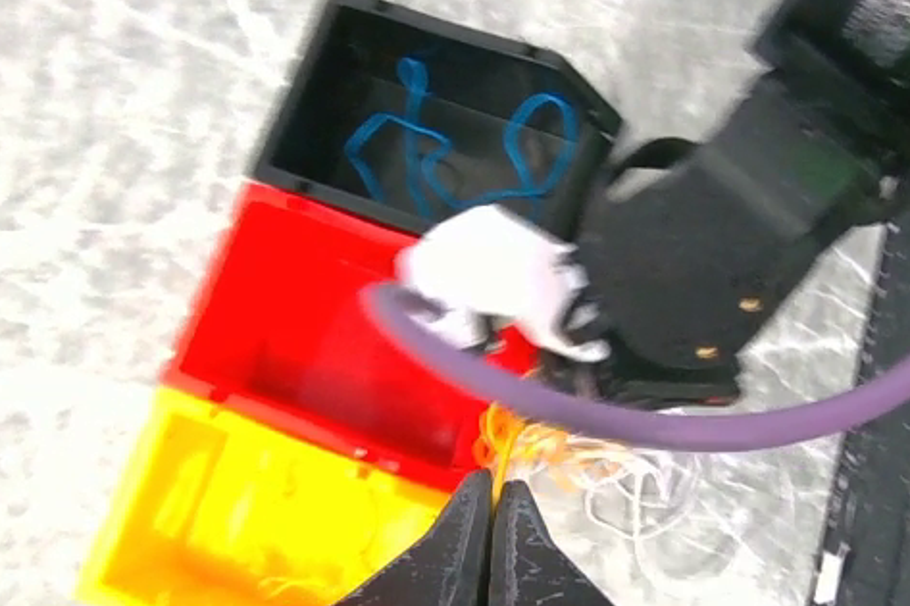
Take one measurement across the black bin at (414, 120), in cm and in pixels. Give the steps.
True size ≈ 11.6 cm
Edge pixels: (412, 231), (472, 32)
Apparent size = √((472 − 412)² + (231 − 32)²) = 208 px
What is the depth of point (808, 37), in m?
0.22
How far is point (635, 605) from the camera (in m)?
0.45
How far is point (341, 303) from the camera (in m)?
0.48
